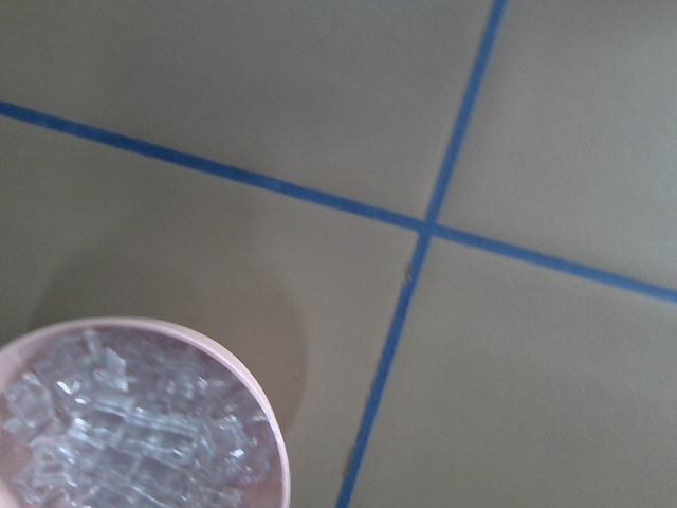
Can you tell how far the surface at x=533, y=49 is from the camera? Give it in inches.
14.4

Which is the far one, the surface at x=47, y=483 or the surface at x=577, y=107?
surface at x=577, y=107

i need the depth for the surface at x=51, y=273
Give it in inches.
14.2

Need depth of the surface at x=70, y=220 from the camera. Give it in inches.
14.1

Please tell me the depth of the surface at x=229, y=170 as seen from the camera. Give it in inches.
14.2

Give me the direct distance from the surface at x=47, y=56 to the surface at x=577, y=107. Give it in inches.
15.4

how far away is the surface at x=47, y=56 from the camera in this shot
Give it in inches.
13.7

